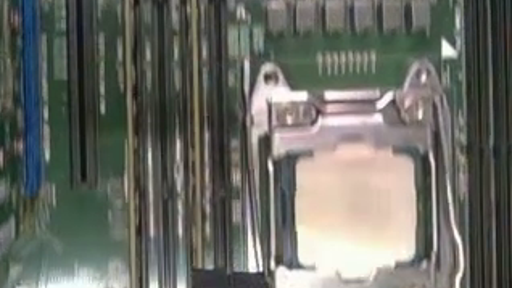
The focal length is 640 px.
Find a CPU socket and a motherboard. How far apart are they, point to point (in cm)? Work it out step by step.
CPU socket: at (356, 230), depth: about 22.5 cm
Motherboard: at (31, 73), depth: about 22.3 cm
Difference in the image plane: about 12.7 cm
Depth difference = 22.5 - 22.3 = 0.2 cm
Total distance = sqrt(difference in the image plane^2 + depth difference^2) = sqrt(12.7^2 + 0.2^2) = 12.7 cm
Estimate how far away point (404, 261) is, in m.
0.23
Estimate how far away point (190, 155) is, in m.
0.23
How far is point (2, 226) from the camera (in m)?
0.19
